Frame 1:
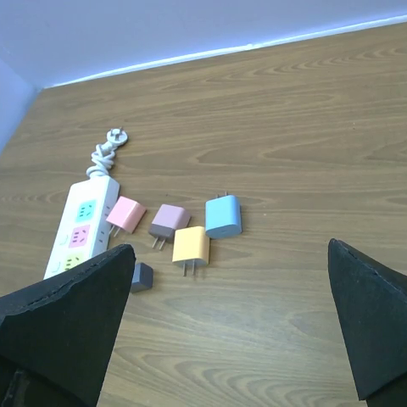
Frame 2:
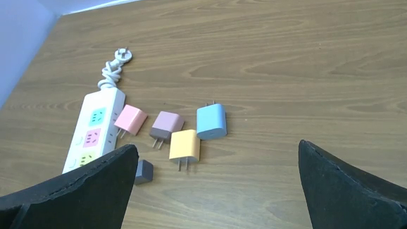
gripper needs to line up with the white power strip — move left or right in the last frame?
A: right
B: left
B
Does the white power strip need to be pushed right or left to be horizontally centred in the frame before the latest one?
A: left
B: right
B
